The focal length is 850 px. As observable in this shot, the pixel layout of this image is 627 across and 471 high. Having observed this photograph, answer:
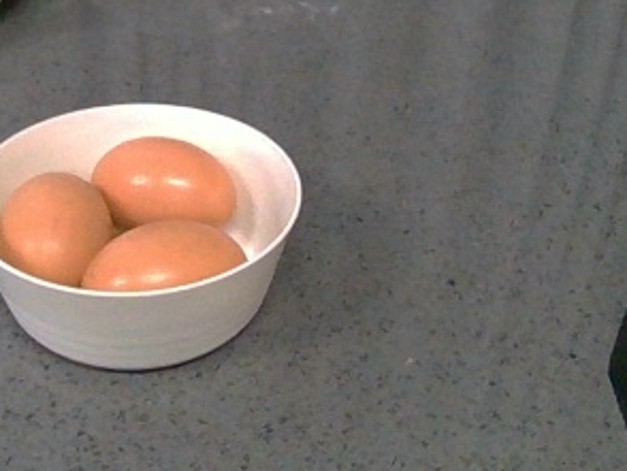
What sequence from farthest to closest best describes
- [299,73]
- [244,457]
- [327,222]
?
[299,73]
[327,222]
[244,457]

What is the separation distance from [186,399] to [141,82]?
0.239m

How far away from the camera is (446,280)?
1.138 ft

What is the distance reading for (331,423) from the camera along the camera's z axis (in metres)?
0.282

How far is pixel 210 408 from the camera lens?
0.283 meters

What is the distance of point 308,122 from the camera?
444 mm

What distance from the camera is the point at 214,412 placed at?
28.1cm

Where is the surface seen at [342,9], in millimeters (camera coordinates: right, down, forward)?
(19, -155, 577)

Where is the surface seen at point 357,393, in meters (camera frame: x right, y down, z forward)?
(0.013, 0.052, 0.294)

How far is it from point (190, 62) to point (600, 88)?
9.12 inches

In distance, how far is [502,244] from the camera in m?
0.368

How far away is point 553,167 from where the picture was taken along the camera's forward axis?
423 millimetres

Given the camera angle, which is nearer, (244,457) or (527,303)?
(244,457)

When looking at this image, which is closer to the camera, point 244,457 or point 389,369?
point 244,457

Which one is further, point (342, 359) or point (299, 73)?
point (299, 73)

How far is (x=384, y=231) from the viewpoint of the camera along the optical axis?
0.370 metres

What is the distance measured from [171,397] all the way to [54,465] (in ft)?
0.146

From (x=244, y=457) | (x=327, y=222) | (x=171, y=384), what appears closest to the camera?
(x=244, y=457)

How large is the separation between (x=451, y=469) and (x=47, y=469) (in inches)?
4.79

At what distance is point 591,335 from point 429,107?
6.93 inches

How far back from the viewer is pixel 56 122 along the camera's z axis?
0.329 meters

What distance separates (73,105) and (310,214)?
0.510 ft

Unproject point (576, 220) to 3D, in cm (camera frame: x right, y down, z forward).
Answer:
(11.1, -0.8, 38.7)
